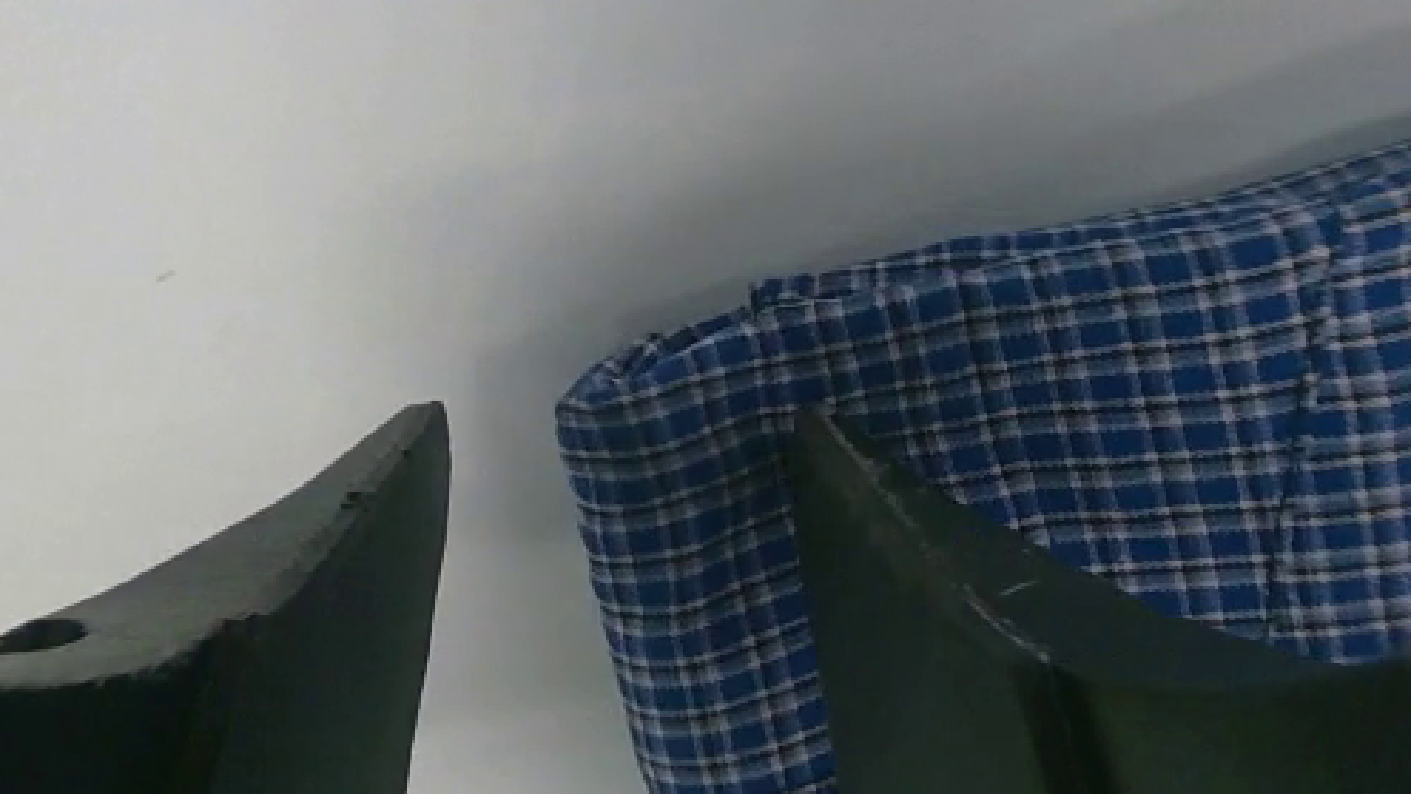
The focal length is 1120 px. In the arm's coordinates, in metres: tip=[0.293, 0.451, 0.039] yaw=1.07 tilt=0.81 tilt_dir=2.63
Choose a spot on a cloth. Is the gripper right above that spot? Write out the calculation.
Cloth: at (1241, 399)
Going straight down, the gripper lands at: (618, 421)
Offset right in the image ≈ 0.085 m
Offset up in the image ≈ 0.002 m
Image right, in the arm's axes = (cos(yaw), sin(yaw)) = (cos(1.07), sin(1.07)) = (0.480, 0.877)
Image up, in the arm's axes = (-sin(yaw), cos(yaw)) = (-0.877, 0.480)
Move = offset right × image right + offset up × image up = 0.085 × (0.480, 0.877) + 0.002 × (-0.877, 0.480) = (0.039, 0.076) m
Goal = tip + move = (0.293, 0.451) + (0.039, 0.076) = (0.332, 0.527) m
Distance to move = √(0.039² + 0.076²) = 0.085 m
Lined up (within 0.02 m)? 0.085 ≥ 0.02, so no
